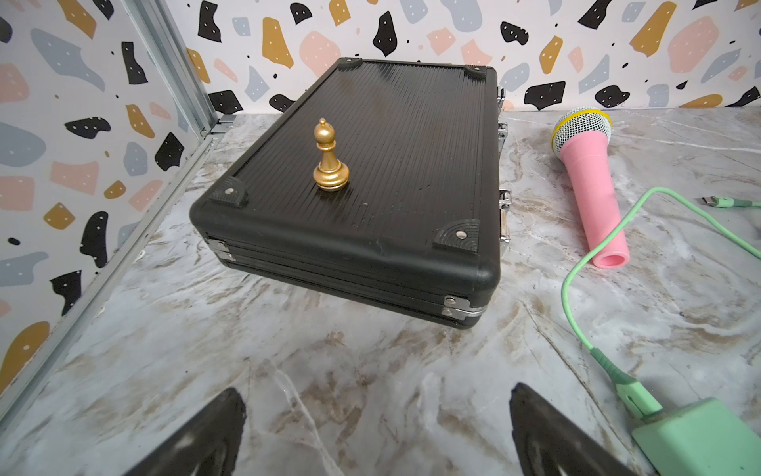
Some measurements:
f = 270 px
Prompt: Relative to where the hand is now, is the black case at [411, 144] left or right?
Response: right

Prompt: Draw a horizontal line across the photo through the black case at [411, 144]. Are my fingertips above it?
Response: no

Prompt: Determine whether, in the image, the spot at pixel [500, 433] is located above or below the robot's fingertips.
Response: below

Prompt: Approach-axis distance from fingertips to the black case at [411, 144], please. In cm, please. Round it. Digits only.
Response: 17

